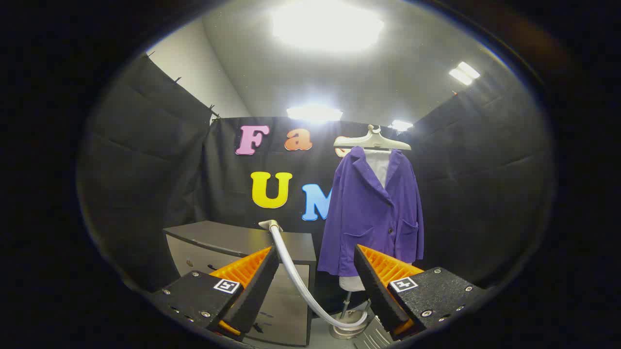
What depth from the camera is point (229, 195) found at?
1074 millimetres

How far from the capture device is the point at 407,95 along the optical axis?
2.258m

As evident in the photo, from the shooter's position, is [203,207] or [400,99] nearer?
[203,207]

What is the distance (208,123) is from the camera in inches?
44.81

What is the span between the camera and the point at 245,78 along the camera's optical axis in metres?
2.051

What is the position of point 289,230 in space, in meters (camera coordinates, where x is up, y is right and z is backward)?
(-0.402, -0.179, -1.075)

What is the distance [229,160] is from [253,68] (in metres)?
2.040

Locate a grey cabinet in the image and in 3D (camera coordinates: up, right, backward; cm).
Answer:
(233, 242), at (-23.2, -26.8, -43.5)

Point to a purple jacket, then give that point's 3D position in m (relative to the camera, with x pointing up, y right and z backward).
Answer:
(371, 213), at (-0.140, 0.210, -0.557)

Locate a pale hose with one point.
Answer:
[301, 281]

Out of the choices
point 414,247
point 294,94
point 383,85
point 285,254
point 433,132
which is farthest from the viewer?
point 294,94

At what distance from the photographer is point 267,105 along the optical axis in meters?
3.119

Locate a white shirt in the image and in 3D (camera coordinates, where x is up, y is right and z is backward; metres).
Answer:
(379, 166), at (0.066, 0.269, -0.624)

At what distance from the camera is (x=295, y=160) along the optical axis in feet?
4.044

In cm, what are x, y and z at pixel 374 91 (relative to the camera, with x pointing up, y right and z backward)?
(190.9, 110.1, -236.7)

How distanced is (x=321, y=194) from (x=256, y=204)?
1.596ft

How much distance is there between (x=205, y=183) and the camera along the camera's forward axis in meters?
1.035

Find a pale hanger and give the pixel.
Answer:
(372, 142)

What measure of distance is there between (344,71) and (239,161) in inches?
89.19

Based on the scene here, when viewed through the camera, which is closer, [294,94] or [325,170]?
[325,170]

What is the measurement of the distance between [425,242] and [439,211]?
0.255 meters

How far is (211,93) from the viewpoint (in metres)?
1.519
